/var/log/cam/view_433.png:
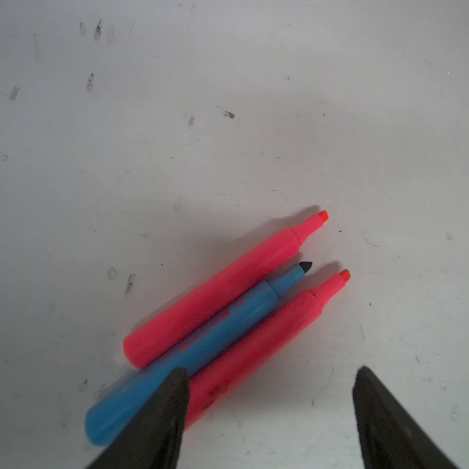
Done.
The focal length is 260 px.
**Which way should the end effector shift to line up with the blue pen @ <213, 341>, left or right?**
Left.

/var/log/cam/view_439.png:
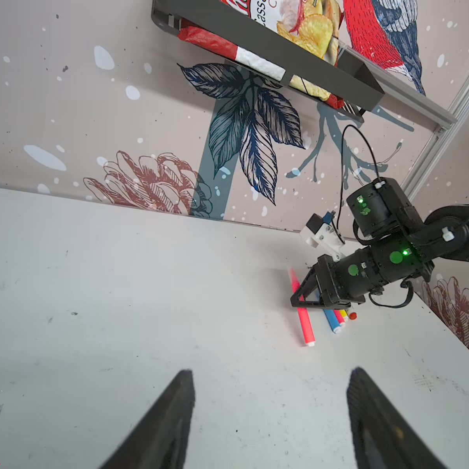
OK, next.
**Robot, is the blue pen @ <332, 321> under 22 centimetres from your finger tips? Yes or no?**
No.

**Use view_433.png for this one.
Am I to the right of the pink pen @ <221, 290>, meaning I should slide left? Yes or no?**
Yes.

